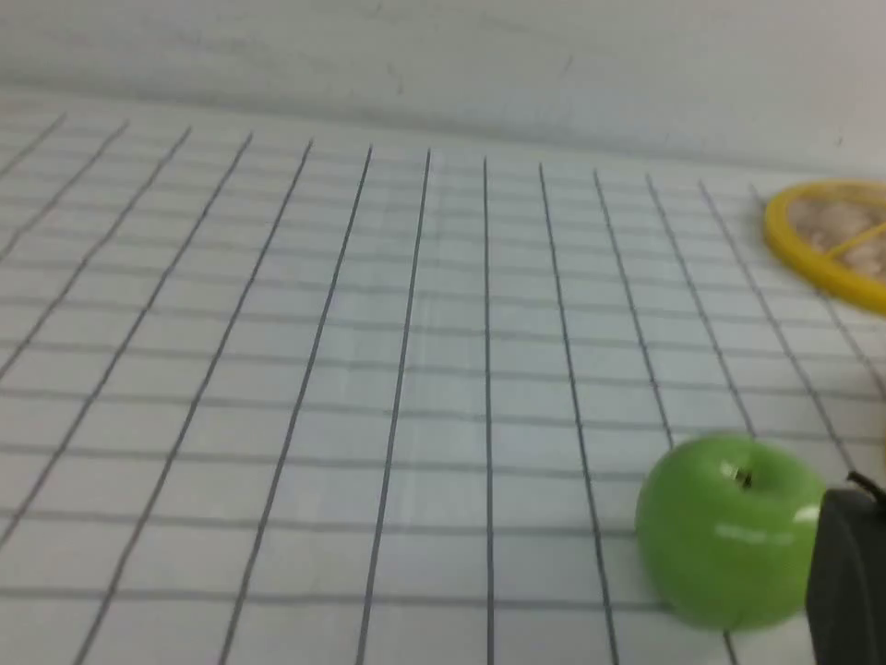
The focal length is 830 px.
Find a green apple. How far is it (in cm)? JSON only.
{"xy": [725, 530], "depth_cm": 30.2}
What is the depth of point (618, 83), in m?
0.720
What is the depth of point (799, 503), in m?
0.310
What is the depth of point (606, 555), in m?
0.363
